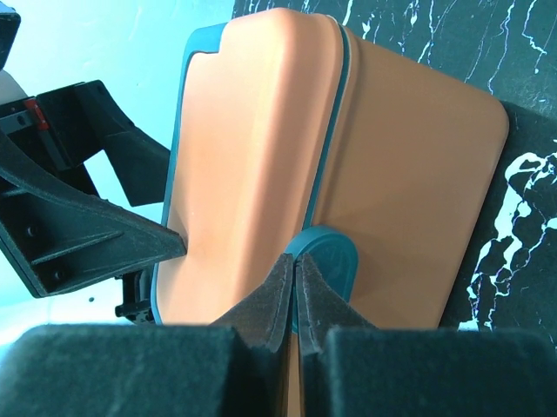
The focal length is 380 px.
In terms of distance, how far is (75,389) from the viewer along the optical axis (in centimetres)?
3.1

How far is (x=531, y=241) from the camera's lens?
0.196m

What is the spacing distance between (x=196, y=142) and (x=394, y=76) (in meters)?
0.109

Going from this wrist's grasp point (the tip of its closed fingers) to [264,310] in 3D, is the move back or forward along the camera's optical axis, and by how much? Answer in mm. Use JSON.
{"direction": "back", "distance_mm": 60}

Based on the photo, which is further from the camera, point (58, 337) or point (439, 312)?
point (439, 312)

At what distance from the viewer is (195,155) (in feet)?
0.684

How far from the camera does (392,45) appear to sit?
30.0cm

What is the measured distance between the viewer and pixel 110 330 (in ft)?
0.112

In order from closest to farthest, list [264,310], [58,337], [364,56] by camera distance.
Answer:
[58,337] < [264,310] < [364,56]

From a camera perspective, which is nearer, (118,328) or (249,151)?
(118,328)

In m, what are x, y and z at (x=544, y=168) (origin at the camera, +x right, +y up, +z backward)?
(0.142, 0.021, -0.192)

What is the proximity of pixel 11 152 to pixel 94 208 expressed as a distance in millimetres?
48

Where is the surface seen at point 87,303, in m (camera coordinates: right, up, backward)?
(-0.220, -0.110, -0.446)

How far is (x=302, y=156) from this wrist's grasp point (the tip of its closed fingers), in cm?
4.1

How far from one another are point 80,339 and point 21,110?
266 millimetres

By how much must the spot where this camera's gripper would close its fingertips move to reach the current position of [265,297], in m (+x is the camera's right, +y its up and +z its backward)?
(-0.010, -0.003, 0.051)

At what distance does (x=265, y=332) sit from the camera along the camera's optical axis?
75 mm

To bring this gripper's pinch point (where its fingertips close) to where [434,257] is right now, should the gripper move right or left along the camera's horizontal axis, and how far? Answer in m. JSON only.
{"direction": "right", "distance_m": 0.079}

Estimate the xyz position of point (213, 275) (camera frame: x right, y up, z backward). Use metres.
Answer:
(-0.030, -0.032, -0.180)

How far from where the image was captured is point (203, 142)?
19.8 cm

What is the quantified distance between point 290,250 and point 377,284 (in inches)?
2.30

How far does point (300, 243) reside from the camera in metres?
0.156

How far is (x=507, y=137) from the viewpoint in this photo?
211 mm

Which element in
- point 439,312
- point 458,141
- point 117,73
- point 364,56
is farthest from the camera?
point 117,73

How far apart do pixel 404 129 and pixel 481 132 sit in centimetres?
5.3

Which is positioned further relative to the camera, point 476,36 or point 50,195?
point 476,36
